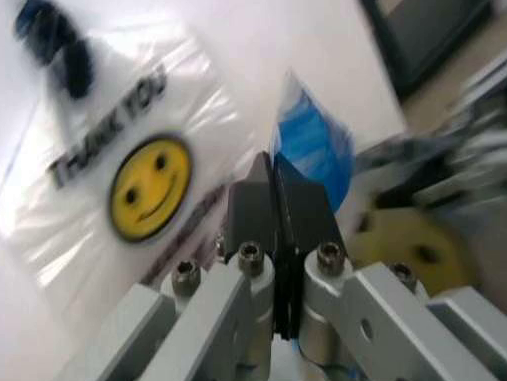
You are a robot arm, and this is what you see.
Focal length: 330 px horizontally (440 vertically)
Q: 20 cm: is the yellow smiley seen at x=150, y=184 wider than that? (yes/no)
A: no
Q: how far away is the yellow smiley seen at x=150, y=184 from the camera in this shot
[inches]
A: 17.4 in or so.
